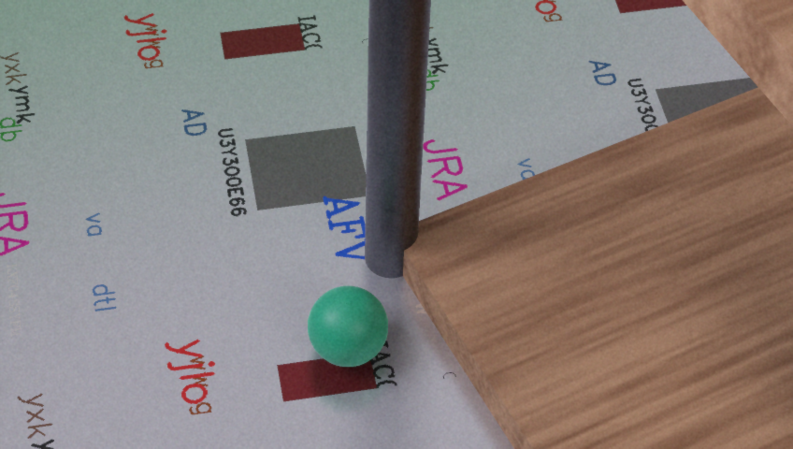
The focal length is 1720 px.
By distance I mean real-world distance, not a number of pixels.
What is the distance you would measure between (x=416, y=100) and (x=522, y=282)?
0.307ft

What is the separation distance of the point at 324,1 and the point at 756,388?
0.264 metres

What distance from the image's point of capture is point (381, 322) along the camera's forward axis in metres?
0.619

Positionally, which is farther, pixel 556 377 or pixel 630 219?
pixel 630 219

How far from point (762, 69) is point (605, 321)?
26.5cm

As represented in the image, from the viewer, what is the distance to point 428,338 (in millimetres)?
643

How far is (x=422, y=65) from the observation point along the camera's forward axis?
22.56 inches

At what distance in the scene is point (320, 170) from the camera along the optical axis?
0.692 metres

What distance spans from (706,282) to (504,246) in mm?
77

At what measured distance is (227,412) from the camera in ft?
2.034

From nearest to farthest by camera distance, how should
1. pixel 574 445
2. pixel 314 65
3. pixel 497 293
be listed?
pixel 574 445 < pixel 497 293 < pixel 314 65

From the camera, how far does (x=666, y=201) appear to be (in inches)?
26.21

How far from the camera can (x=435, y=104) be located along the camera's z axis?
0.716 metres

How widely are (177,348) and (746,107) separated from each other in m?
0.250

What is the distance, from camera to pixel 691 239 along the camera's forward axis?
654mm

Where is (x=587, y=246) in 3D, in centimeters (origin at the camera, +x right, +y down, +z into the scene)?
(7.3, 0.8, 65.1)

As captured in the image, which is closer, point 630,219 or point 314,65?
point 630,219

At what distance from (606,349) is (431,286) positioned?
0.069 m

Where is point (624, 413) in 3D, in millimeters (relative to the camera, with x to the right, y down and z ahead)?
(80, 67, 605)

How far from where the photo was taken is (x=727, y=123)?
0.692 metres

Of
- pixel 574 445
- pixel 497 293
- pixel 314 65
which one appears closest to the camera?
pixel 574 445

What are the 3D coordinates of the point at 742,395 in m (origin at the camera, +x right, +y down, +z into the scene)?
(0.123, 0.061, 0.611)
